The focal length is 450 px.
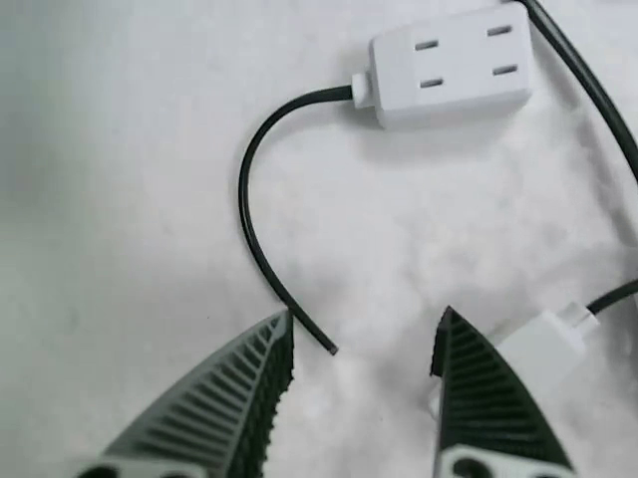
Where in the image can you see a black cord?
[319,338]

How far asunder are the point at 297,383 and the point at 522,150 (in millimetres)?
103

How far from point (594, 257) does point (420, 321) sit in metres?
0.055

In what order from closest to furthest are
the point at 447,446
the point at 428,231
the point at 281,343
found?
1. the point at 447,446
2. the point at 281,343
3. the point at 428,231

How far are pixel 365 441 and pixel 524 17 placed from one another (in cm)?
14.0

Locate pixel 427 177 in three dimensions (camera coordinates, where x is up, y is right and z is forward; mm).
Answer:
(17, 36, 138)

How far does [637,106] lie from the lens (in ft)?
0.421

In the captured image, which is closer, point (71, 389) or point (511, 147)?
point (511, 147)

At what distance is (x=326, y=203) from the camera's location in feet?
0.466

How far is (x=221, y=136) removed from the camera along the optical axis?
145 mm

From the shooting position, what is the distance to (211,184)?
0.486ft

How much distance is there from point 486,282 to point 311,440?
0.080 m

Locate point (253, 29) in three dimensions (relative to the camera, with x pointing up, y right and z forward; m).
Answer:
(0.062, -0.017, 0.139)

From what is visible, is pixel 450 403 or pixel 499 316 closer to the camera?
pixel 450 403

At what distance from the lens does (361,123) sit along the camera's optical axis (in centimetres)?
13.8

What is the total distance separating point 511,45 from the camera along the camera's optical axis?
0.128 m

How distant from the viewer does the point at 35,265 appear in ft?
0.529

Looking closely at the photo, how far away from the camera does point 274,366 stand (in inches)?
4.35
